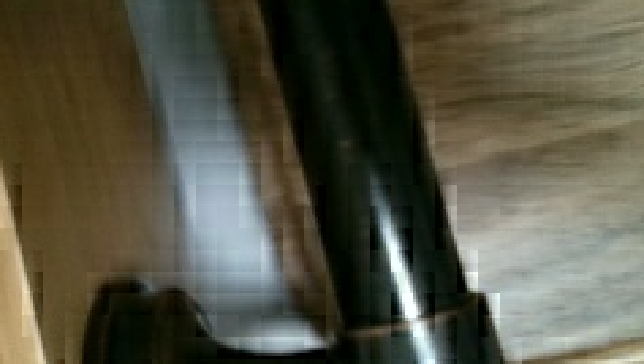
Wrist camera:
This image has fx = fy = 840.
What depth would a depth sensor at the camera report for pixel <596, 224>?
The z-distance from the camera to pixel <596, 224> is 20.2 centimeters.
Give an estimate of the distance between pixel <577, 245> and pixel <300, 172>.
Going straight from pixel <577, 245> to pixel <300, 172> covers 6.7 centimeters.
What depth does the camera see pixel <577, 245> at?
The z-distance from the camera to pixel <577, 245> is 20.2 centimeters.
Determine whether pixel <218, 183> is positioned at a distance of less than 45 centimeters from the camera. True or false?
True.
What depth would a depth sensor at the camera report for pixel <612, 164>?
The camera is separated from pixel <612, 164> by 20.1 centimeters.
